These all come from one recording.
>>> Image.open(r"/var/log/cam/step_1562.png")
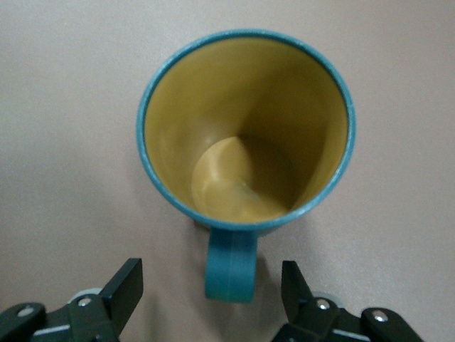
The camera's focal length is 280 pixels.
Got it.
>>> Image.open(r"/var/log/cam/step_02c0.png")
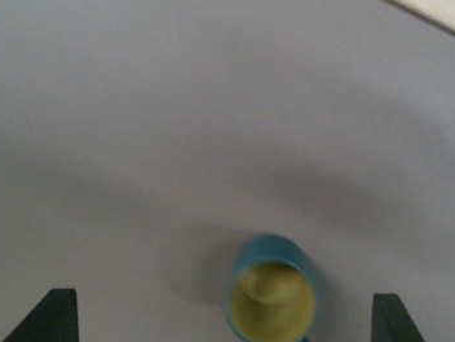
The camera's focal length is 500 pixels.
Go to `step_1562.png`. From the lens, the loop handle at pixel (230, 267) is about 9.7 cm away.
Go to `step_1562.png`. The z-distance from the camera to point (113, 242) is 18.3 cm.
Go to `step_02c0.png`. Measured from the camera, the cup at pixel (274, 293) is 53.6 cm away.
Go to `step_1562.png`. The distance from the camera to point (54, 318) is 10.5 cm.
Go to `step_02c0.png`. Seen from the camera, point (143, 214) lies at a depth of 53.6 cm.
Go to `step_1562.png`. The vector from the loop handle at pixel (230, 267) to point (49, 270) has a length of 14.6 cm.
